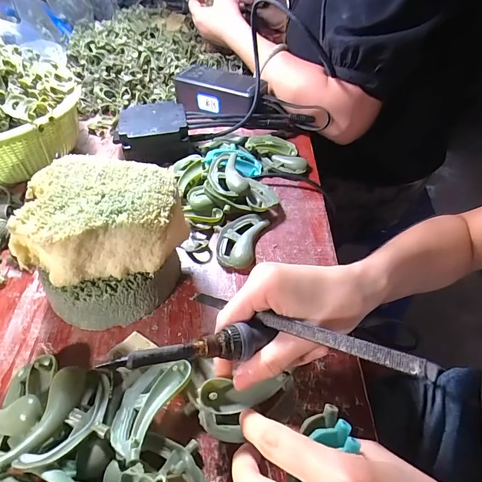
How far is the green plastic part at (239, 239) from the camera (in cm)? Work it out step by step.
Endpoints: (251, 213), (229, 269)
Actual span ≈ 5.9 cm
Apparent span = √((251 − 229)² + (269 − 213)²) = 60 px
Focal length ≈ 340 px
Distance from the camera = focal length × actual span / apparent span = 340 × 5.9 / 60 = 33.4 cm
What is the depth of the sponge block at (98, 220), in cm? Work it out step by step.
Endpoints: (7, 225), (188, 225)
Actual span ≈ 13.6 cm
Apparent span = 188 − 7 = 181 px
Distance from the camera = focal length × actual span / apparent span = 340 × 13.6 / 181 = 25.5 cm
